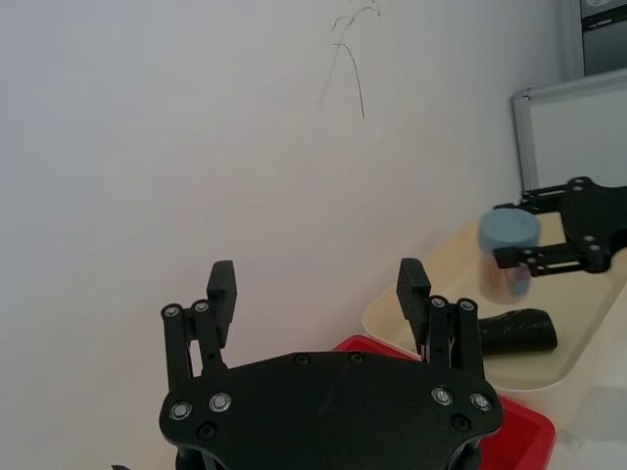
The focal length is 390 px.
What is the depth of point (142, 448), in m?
0.427
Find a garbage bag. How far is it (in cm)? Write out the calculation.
Position in the image: (514, 330)
Edges: (515, 310), (520, 352)
Size in the image = √((520 − 515)² + (352 − 310)²) = 42 px
Real size ≈ 5.0 cm
Depth = focal length × real size / size in the image = 390 × 5.0 / 42 = 46.4 cm
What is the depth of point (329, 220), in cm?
54.6
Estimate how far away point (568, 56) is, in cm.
87.9
